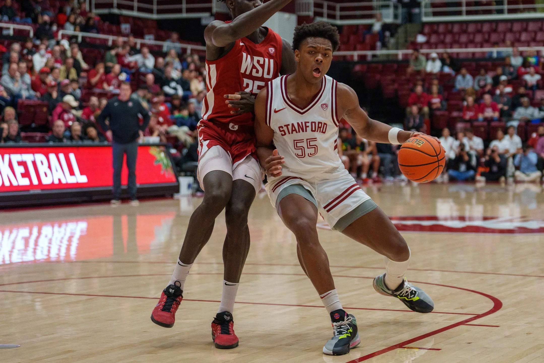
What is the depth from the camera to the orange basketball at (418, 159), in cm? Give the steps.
Opposite edges: (397, 159), (445, 159)
Physical size across the view ~ 28.4 cm
Size in the image = 445 - 397 = 48 px
Focal length ~ 770 px
Distance from the camera = focal length * physical size / size in the image = 770 * 28.4 / 48 = 455.6 cm
